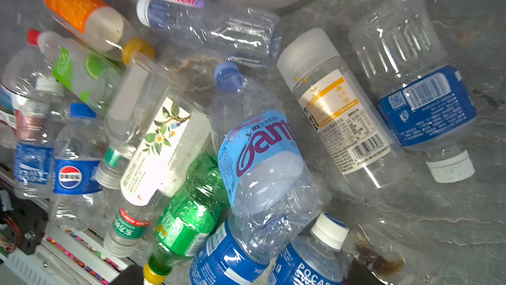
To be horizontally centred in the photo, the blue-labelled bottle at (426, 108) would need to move left.
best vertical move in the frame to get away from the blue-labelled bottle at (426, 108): down
